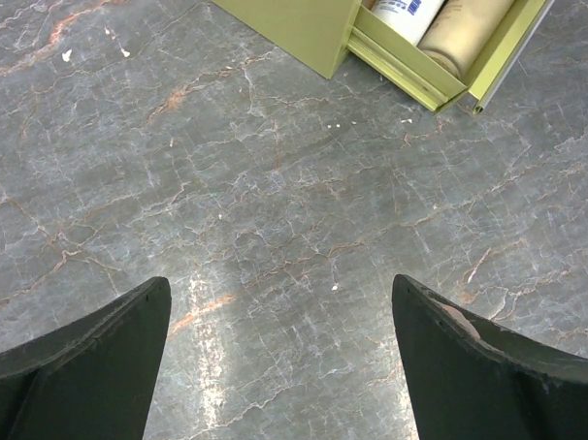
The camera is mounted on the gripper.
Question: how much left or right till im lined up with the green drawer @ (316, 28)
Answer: 2.6 cm to the right

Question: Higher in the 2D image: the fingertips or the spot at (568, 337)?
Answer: the fingertips

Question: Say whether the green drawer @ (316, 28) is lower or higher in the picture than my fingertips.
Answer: higher

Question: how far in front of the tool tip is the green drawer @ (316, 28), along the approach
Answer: 21.9 cm

